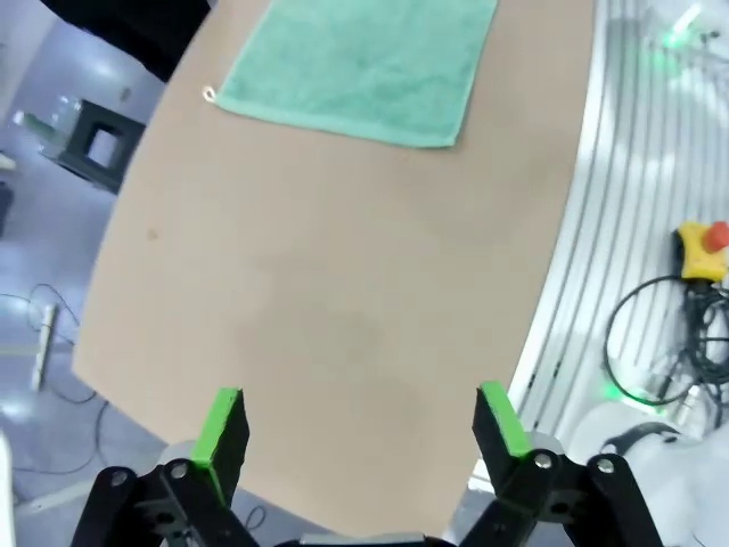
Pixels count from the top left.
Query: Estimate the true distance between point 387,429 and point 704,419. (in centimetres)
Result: 47.9 centimetres
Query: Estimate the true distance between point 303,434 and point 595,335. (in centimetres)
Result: 41.7 centimetres
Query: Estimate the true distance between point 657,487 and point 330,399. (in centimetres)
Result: 35.9 centimetres
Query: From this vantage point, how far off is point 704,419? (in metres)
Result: 0.436 metres
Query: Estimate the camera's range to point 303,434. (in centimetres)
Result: 45.2 centimetres
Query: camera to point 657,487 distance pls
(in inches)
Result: 11.0 inches
